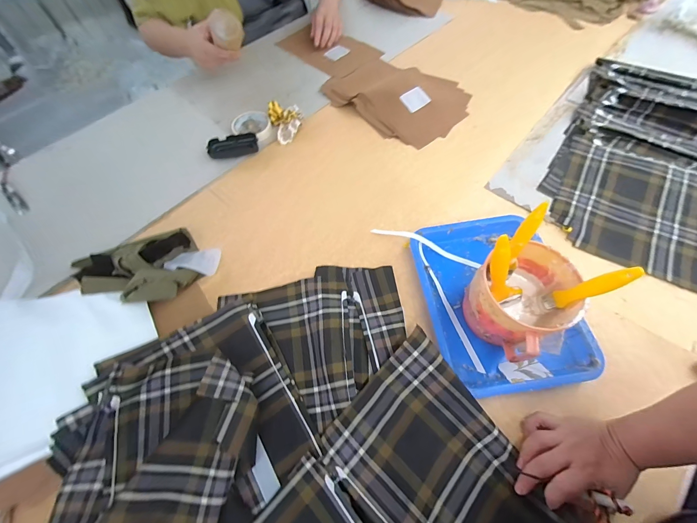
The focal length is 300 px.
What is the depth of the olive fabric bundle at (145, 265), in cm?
49.9
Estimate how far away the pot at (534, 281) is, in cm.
42.2
